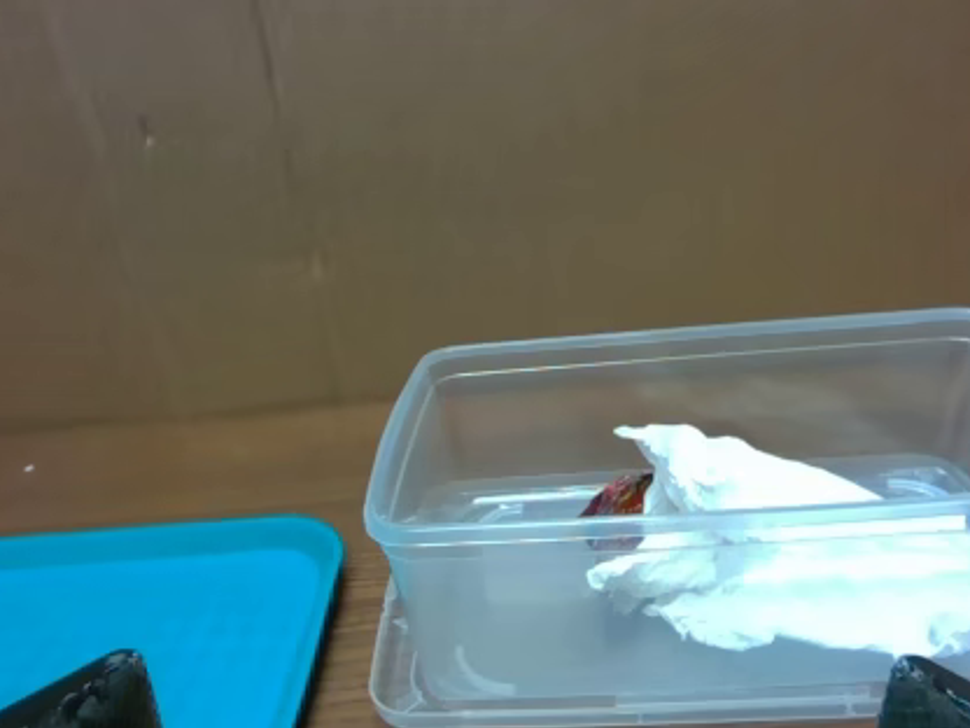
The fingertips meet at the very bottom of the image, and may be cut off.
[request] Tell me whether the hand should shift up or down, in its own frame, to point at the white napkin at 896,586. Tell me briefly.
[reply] Go down.
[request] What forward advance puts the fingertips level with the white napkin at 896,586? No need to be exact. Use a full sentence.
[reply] Projected onto the approach axis, the distance from the fingertips to the white napkin at 896,586 comes to 205 mm.
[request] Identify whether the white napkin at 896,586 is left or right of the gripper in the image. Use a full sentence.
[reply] Relative to the gripper, the white napkin at 896,586 is on the right.
